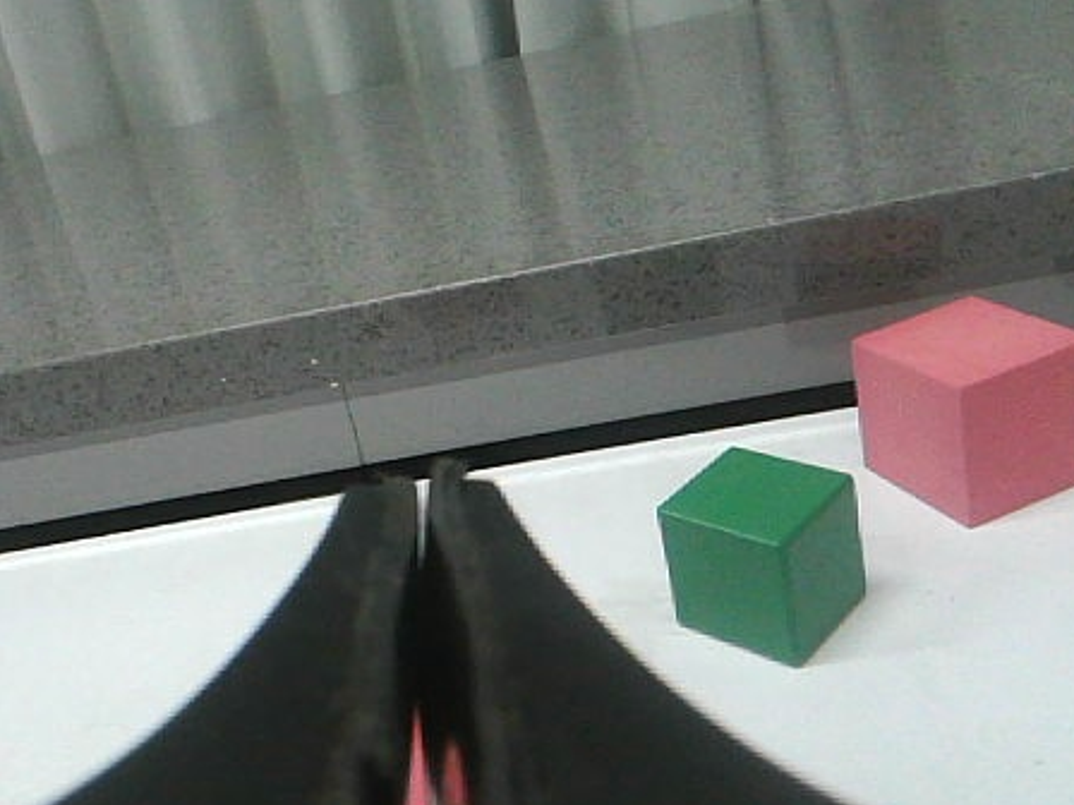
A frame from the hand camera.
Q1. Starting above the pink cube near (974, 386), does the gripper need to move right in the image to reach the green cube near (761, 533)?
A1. no

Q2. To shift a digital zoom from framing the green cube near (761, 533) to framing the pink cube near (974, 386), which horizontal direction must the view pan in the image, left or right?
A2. right

